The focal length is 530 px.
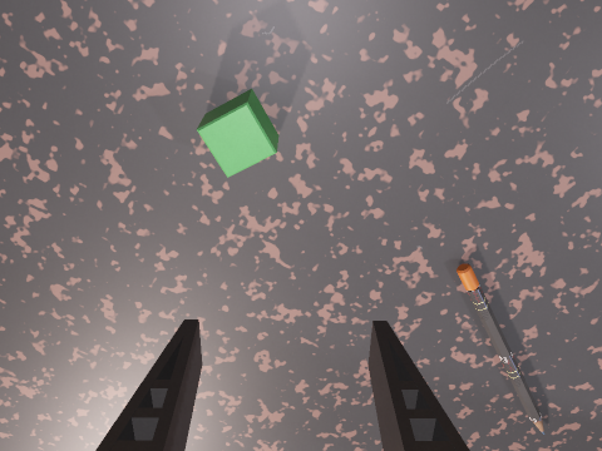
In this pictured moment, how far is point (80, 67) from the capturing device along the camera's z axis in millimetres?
244

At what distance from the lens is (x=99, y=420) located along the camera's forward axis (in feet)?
1.153

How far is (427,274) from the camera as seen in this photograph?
298 millimetres

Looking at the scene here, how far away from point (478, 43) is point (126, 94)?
164mm

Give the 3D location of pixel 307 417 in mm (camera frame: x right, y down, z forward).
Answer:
(4, 127, 351)

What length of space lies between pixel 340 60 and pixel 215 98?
61 mm

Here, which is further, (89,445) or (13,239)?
(89,445)

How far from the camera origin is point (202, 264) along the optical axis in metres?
0.295

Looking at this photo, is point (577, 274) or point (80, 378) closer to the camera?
point (577, 274)

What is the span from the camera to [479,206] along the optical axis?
10.93 inches

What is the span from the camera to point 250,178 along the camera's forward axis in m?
0.270

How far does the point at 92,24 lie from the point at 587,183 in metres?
0.251

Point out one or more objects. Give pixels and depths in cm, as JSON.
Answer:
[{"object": "pencil", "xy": [499, 343], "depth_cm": 31.1}, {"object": "block", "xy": [238, 133], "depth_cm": 23.2}]

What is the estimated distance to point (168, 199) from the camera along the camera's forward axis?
0.276 m

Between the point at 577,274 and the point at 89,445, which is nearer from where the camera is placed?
the point at 577,274

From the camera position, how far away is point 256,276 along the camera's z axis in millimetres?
298

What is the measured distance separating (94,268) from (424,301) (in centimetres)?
18.7

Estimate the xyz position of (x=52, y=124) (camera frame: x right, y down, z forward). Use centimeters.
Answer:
(-12.0, -4.9, 25.7)
